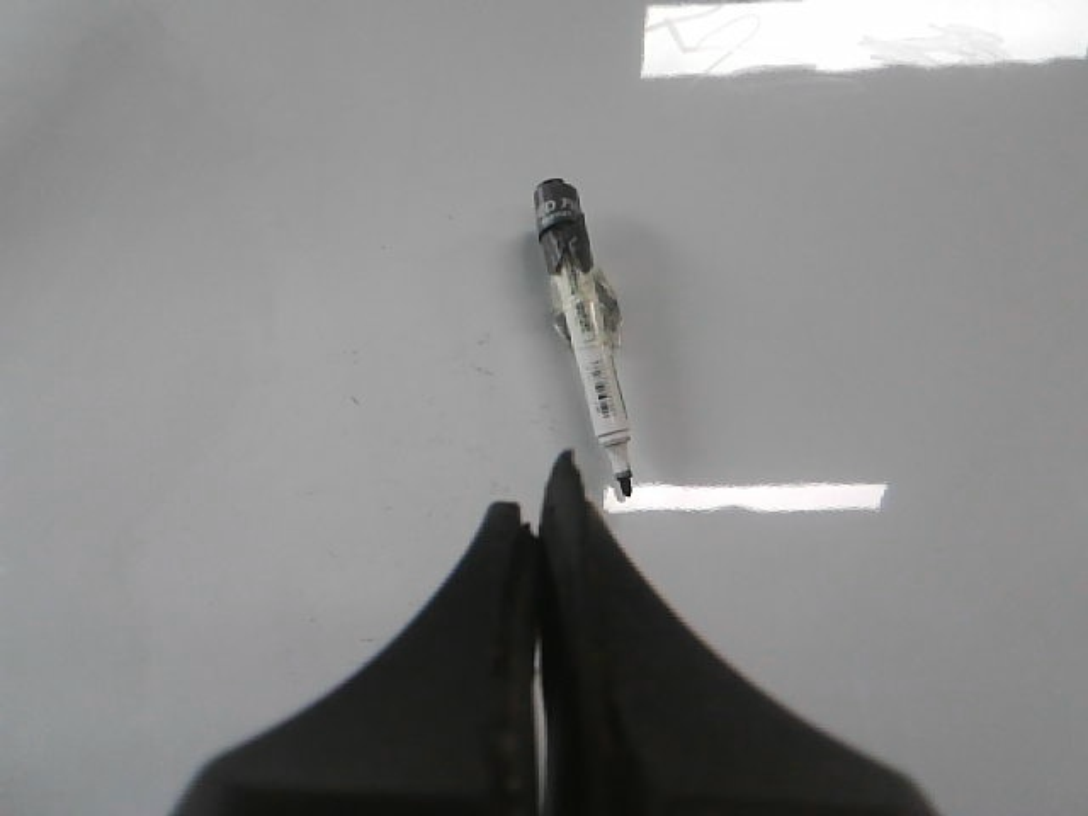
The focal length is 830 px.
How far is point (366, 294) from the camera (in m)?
0.37
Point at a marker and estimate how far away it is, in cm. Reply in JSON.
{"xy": [582, 337], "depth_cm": 34.4}
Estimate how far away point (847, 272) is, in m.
0.38
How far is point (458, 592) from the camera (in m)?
0.10
